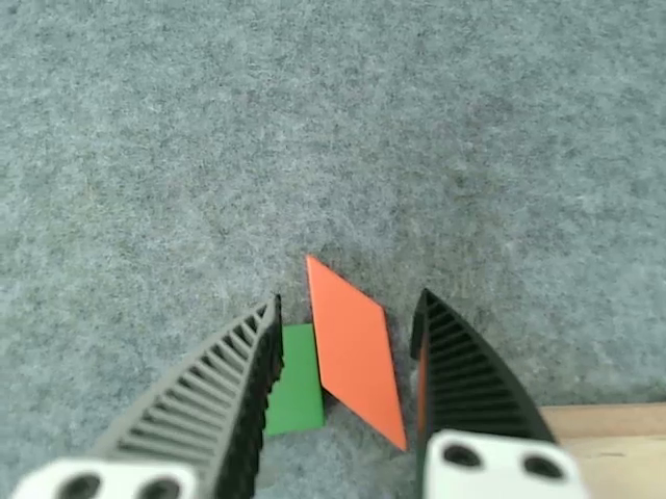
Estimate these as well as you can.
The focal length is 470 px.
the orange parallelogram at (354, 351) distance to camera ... 16.3 centimeters
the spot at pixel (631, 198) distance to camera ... 19.3 centimeters
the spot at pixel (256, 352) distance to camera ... 10.1 centimeters
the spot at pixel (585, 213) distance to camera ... 19.1 centimeters
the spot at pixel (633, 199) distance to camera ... 19.3 centimeters
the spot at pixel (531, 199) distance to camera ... 19.2 centimeters
